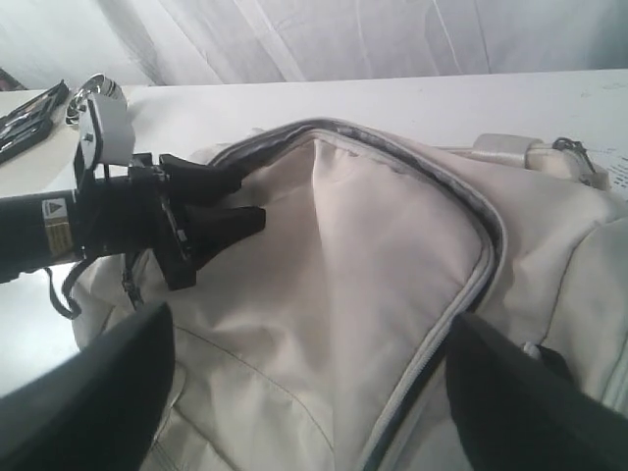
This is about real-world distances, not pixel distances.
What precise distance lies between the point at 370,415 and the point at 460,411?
0.15 m

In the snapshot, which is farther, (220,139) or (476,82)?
(220,139)

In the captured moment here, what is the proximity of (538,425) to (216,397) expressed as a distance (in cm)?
36.7

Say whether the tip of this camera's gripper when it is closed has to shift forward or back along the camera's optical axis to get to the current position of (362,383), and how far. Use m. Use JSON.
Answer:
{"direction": "forward", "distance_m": 0.137}

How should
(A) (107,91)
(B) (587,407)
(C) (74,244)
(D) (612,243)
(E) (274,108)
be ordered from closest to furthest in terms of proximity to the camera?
(B) (587,407)
(D) (612,243)
(C) (74,244)
(E) (274,108)
(A) (107,91)

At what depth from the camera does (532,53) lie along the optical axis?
2.133 ft

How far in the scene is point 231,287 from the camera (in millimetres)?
420

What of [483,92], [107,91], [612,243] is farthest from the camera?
[107,91]

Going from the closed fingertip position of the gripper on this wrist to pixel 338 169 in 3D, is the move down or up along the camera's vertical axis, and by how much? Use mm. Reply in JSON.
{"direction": "up", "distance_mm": 69}

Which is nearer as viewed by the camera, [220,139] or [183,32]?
[220,139]

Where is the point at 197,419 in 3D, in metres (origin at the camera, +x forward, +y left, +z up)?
(0.411, 0.097, -0.172)

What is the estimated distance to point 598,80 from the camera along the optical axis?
0.55 m

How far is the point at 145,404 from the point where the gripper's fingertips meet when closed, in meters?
0.04

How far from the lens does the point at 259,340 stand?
394 millimetres

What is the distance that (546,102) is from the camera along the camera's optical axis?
564mm

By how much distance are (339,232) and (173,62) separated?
3.346ft

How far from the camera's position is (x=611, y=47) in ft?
1.93

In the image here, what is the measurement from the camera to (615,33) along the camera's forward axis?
57.2 centimetres

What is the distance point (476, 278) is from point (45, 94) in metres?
1.66

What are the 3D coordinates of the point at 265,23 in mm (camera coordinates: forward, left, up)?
(895, 86, 354)

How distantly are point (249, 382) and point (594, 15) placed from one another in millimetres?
555

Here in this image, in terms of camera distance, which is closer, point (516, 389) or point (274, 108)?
point (516, 389)

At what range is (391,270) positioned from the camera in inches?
11.81

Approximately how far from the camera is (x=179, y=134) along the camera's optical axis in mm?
953

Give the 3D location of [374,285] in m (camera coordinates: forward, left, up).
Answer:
(0.296, -0.038, -0.043)

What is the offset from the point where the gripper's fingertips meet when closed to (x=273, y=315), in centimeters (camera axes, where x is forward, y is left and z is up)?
(27.4, 3.1, -5.0)

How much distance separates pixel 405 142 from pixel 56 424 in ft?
1.07
